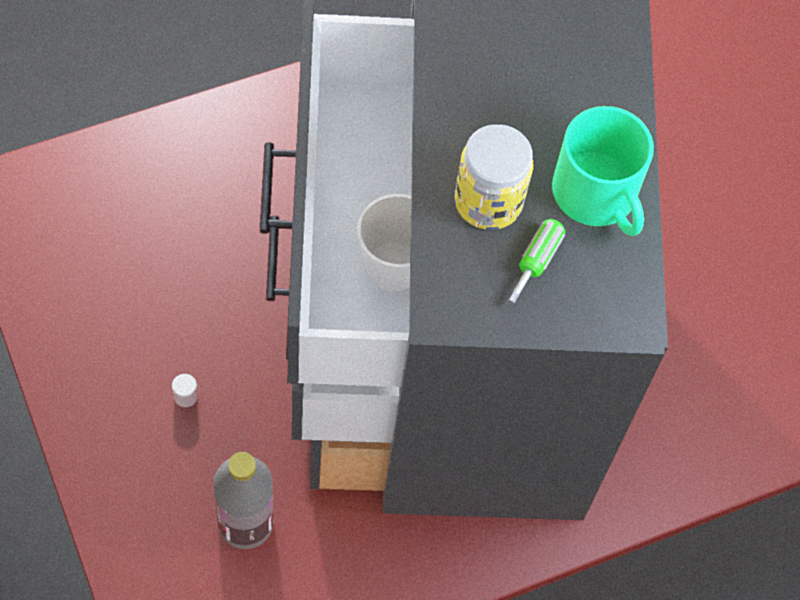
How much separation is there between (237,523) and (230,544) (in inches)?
3.76

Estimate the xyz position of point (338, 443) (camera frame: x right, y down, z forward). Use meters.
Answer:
(-0.076, 0.177, 2.183)

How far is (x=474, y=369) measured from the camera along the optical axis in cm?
175.5

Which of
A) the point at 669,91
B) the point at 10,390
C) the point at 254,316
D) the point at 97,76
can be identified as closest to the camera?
the point at 254,316

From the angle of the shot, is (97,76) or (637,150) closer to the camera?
(637,150)

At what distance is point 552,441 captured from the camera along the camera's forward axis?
6.342 ft

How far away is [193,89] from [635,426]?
4.444 ft

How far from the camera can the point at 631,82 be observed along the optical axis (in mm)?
1845

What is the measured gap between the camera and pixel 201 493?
216.4 cm

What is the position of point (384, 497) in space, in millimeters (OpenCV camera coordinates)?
(-19, 237, 2122)

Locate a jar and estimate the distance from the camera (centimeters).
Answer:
(493,177), 167.4 centimeters

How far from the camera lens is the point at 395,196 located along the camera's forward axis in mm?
1860

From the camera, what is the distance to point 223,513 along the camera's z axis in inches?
80.36

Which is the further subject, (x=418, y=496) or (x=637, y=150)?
(x=418, y=496)

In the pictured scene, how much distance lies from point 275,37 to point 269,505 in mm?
1478

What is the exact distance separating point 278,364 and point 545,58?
600 mm

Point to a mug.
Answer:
(603, 157)

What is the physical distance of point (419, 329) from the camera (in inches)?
67.31

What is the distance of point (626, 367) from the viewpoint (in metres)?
1.75
